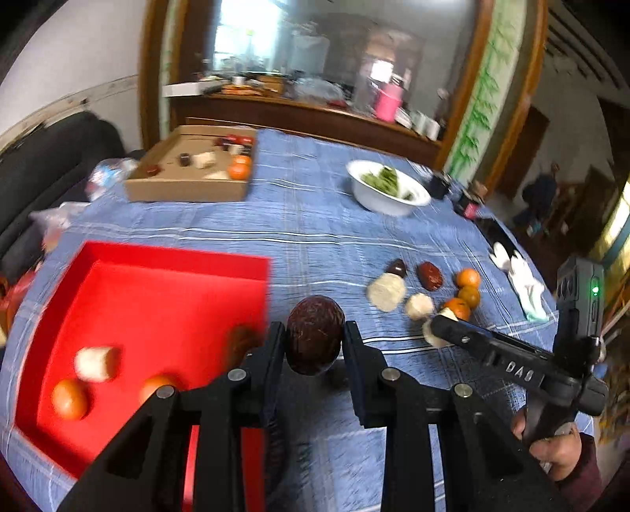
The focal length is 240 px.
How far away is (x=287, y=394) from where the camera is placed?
0.568 ft

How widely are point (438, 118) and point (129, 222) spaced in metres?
1.04

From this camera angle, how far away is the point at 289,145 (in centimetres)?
55.4

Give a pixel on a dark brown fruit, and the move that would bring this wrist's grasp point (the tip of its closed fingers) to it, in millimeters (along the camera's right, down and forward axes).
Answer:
(314, 334), offset (1, -1, -18)

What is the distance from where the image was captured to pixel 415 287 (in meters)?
0.29

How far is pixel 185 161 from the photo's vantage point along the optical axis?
0.38 metres

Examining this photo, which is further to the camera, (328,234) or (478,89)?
(478,89)

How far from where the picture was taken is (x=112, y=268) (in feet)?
0.69

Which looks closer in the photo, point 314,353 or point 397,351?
point 314,353

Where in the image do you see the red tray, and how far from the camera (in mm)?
[165,283], 219 mm

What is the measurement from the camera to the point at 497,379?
20.3 cm

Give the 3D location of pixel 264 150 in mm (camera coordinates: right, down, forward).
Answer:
(-115, -267, 514)

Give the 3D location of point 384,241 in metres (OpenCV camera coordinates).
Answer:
(0.102, -0.035, 0.342)

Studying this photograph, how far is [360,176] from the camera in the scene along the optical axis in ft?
1.30

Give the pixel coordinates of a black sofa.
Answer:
(47, 157)

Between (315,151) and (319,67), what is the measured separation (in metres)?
0.60

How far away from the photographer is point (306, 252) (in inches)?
11.64

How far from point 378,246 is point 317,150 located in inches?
13.86

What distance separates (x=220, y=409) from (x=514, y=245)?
1.999ft

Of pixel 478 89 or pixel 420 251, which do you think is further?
pixel 478 89
